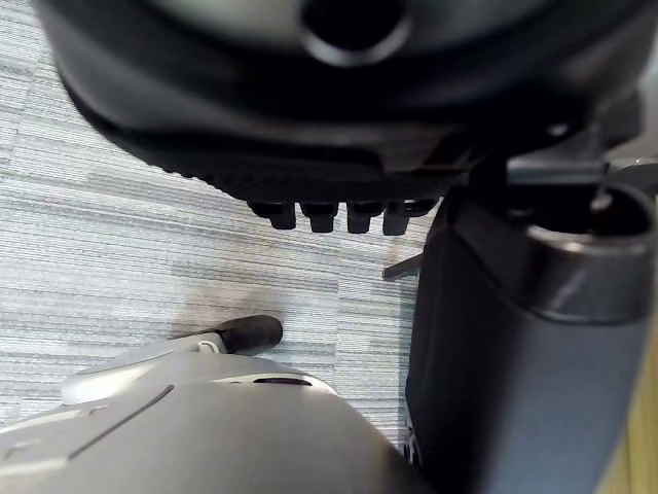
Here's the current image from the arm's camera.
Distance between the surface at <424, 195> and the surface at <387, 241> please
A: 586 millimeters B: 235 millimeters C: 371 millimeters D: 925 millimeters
A
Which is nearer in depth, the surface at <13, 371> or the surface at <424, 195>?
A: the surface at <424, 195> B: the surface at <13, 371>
A
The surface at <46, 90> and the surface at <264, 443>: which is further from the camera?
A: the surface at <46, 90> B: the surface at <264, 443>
A
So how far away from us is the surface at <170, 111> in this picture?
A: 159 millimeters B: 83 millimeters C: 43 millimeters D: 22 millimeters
C
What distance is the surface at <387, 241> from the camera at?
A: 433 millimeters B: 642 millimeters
B
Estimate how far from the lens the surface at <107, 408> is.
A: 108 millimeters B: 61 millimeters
A
